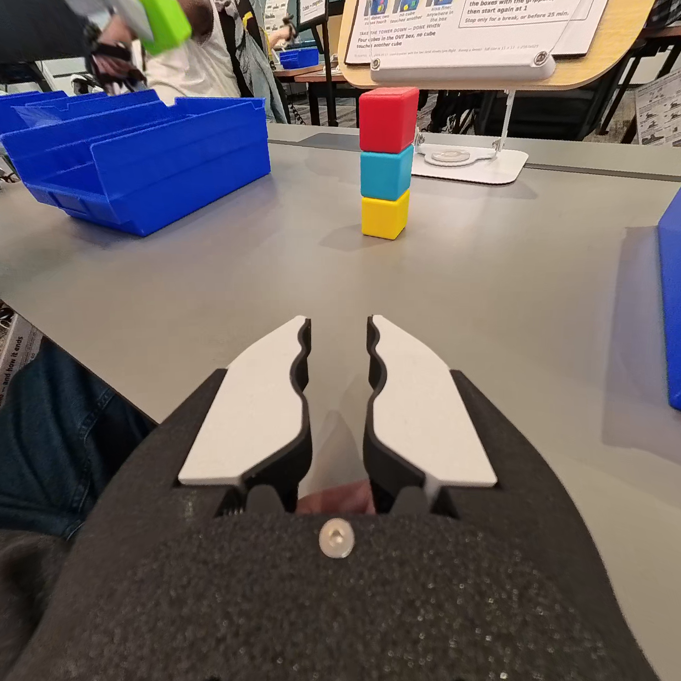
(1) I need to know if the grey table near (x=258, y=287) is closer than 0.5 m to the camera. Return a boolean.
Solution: True
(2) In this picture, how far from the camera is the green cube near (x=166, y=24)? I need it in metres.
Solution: About 0.286 m from the camera.
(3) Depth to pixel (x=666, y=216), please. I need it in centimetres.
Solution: It's about 29.0 cm away.
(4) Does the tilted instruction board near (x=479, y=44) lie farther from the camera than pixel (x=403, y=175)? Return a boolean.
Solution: True
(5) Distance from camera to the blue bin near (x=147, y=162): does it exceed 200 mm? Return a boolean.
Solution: True
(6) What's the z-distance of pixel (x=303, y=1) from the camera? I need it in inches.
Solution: The camera is 44.7 in from pixel (x=303, y=1).
